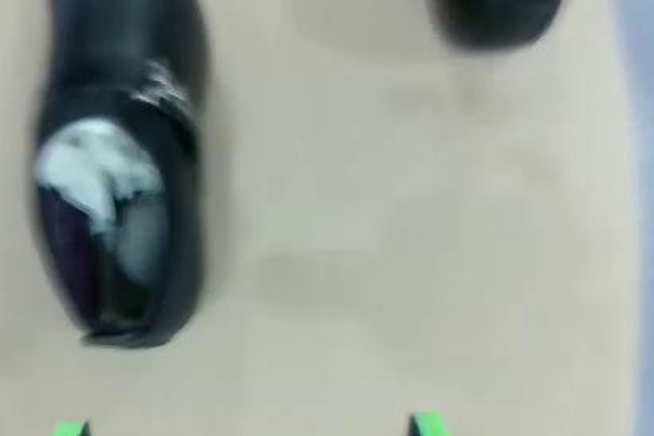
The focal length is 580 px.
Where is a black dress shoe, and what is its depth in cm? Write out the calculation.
Location: (116, 169)
Edges: (41, 113), (199, 117)
Span in pixels = √((199 − 41)² + (117 − 113)²) = 158 px
Physical span ≈ 7.6 cm
Distance from the camera = focal length × physical span ÷ span in pixels = 580 × 7.6 ÷ 158 = 27.9 cm
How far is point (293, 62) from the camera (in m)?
0.323
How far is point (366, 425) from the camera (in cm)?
35.5
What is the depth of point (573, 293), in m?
0.328
